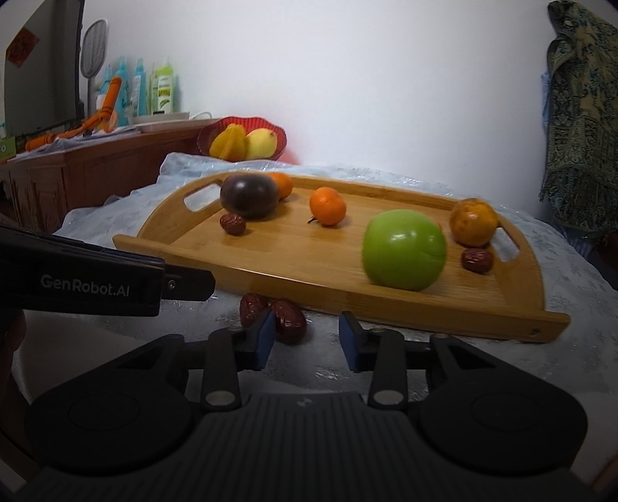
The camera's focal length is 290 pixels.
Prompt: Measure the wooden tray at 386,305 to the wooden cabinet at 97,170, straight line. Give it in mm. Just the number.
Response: 511

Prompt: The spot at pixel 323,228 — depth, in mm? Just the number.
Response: 284

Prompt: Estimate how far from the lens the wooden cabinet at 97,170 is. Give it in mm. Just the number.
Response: 400

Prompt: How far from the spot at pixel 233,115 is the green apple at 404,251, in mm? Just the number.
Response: 768

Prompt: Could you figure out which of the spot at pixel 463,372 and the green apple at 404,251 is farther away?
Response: green apple at 404,251

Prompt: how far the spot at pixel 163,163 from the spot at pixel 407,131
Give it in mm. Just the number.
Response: 568

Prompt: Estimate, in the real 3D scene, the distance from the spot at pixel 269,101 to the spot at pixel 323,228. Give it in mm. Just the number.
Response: 593

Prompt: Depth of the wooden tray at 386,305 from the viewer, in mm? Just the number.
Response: 166

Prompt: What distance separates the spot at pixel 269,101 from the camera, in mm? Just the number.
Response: 720

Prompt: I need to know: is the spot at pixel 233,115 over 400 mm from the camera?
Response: yes

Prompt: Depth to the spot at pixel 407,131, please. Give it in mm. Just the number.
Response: 649

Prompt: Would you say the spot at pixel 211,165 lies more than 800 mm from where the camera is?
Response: no

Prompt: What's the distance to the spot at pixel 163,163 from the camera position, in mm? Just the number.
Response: 506

